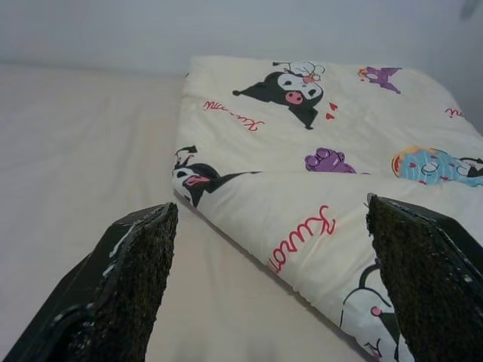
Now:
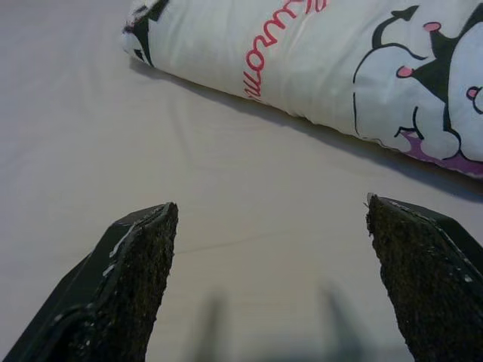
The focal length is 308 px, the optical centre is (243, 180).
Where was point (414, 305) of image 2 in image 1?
on the gripper
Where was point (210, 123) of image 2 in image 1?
[236, 280]
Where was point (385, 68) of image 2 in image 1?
[365, 305]
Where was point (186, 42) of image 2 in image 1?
[228, 213]
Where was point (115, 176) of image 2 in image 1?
[161, 320]
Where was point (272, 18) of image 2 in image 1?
[296, 229]
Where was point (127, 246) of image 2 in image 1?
on the gripper
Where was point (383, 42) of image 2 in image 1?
[367, 285]
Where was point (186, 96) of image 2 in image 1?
[218, 244]
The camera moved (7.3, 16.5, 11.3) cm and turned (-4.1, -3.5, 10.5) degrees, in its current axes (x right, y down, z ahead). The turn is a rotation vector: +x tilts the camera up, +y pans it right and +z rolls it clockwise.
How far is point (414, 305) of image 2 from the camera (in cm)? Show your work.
Match in image 1: it moves with the camera, so can't triangulate
Depth by eye ≈ 7.7 cm
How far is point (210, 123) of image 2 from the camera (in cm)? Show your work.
Match in image 1: (236, 280)
Lens distortion: small
Corrected for the turn = (236, 280) rotated by (4.1, 3.5, -10.5) degrees = (271, 254)
Disparity in y = 254 - 123 = 131 px
Pixels from centre = 254 - 180 = 74 px
Depth = (focal length · move down - pixels from centre · move ahead) / disparity = (308 · 16.5 - 74 · 11.3) / 131 = (5082 - 836.2) / 131 = 4245.8 / 131 = 32.4 cm
